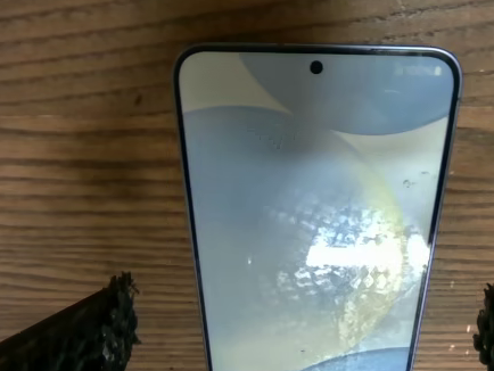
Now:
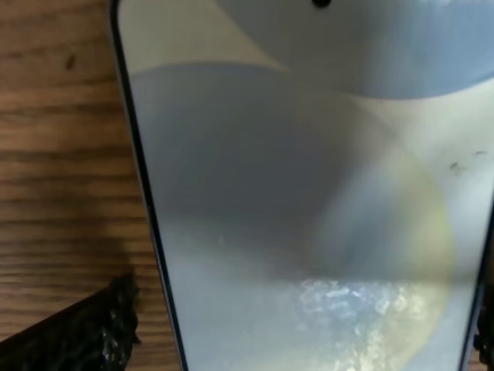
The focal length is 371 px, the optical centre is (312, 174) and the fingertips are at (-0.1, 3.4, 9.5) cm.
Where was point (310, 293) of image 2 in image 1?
[302, 271]
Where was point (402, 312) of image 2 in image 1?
[370, 287]
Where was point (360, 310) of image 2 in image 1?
[339, 285]
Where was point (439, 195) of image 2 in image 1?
[396, 201]
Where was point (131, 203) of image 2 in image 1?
[173, 201]
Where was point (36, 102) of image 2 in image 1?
[111, 127]
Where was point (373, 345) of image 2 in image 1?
[349, 313]
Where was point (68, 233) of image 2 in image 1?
[124, 222]
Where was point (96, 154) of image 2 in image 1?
[150, 164]
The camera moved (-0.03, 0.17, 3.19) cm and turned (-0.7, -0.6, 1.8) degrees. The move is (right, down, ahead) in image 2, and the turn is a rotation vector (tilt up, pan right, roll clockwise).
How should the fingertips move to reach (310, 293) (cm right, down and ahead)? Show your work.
Same point in image 1: (302, 271)
Lens distortion: small
With the camera's turn undone = (302, 271) rotated by (0.7, 0.6, -1.8) degrees = (309, 266)
Disparity in y = 266 - 293 = -27 px
Pixels from centre = 266 - 174 = 92 px
Depth = (focal length * move down - pixels from centre * move ahead) / disparity = (371 * 0.17 - 92 * 3.19) / (-27) = (63.07 - 293.48) / (-27) = -230.41 / (-27) = 8.5 cm
Right of the camera = (x - centre x) * depth / focal length = (310 - 312) * 8.5 / 371 = 0.0 cm
Down from the camera = (y - centre y) * depth / focal length = (293 - 174) * 8.5 / 371 = 2.7 cm
Offset = (right, down, depth) - fingertips = (0.0, 2.7, 8.5) - (-0.1, 3.4, 9.5) = (0.1, -0.7, -1.0) cm
Would closing now pinch that exact spot? maybe
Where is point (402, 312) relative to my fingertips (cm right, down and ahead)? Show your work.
Same point in image 1: (370, 287)
Lens distortion: small
With the camera's turn undone = (370, 287) rotated by (0.7, 0.6, -1.8) degrees = (377, 280)
Disparity in y = 280 - 312 = -32 px
Pixels from centre = 280 - 174 = 106 px
Depth = (focal length * move down - pixels from centre * move ahead) / disparity = (371 * 0.17 - 106 * 3.19) / (-32) = (63.07 - 338.14) / (-32) = -275.07 / (-32) = 8.6 cm
Right of the camera = (x - centre x) * depth / focal length = (402 - 312) * 8.6 / 371 = 2.1 cm
Down from the camera = (y - centre y) * depth / focal length = (312 - 174) * 8.6 / 371 = 3.2 cm
Offset = (right, down, depth) - fingertips = (2.1, 3.2, 8.6) - (-0.1, 3.4, 9.5) = (2.2, -0.2, -0.9) cm
Would closing now pinch that exact spot? maybe
